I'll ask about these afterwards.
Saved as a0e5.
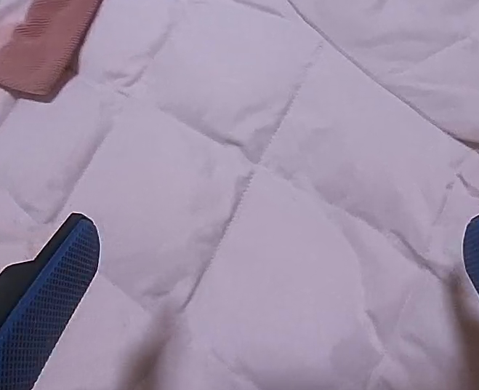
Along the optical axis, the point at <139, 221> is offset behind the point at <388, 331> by 3.2 cm.
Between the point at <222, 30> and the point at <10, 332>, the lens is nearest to the point at <10, 332>.
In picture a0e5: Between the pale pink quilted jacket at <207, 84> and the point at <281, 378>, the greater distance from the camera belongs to the pale pink quilted jacket at <207, 84>.
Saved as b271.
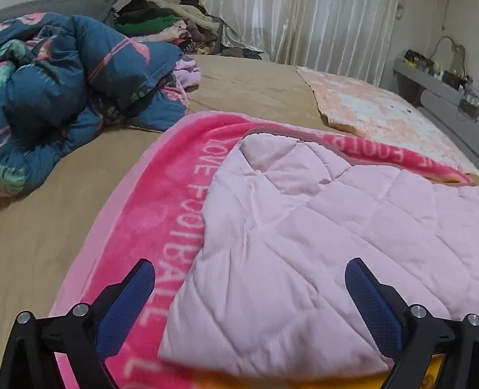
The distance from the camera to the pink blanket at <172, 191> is 36.9 cm.
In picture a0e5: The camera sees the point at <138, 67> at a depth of 20.9 cm.
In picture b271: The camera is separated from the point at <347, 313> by 12.8 cm.
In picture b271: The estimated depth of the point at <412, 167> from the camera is 46.4 cm.
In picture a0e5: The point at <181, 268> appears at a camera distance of 17.0 cm.
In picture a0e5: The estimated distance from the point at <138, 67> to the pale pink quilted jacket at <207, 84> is 3.9 cm.
